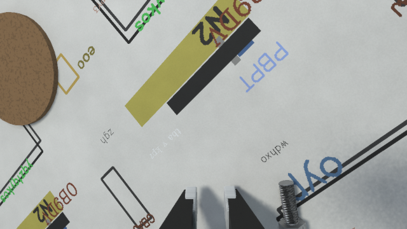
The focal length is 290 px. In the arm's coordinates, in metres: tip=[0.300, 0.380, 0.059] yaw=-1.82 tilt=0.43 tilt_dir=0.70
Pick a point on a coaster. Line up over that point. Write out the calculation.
Coaster: at (25, 70)
Where the gripper would land: (215, 190)
Error right in the picture ~ -0.147 m
Error up in the picture ~ 0.077 m
Picture right, in the arm's axes = (cos(yaw), sin(yaw)) = (cos(-1.82), sin(-1.82)) = (-0.247, -0.969)
Picture up, in the arm's axes = (-sin(yaw), cos(yaw)) = (0.969, -0.247)
Move = error right * picture right + error up * picture up = -0.147 * (-0.247, -0.969) + 0.077 * (0.969, -0.247) = (0.111, 0.123) m
Goal = tip + move = (0.300, 0.380) + (0.111, 0.123) = (0.411, 0.503) m
Distance to move = sqrt(0.111**2 + 0.123**2) = 0.166 m
Lined up already (within 0.02 m)? 0.166 >= 0.02, so no
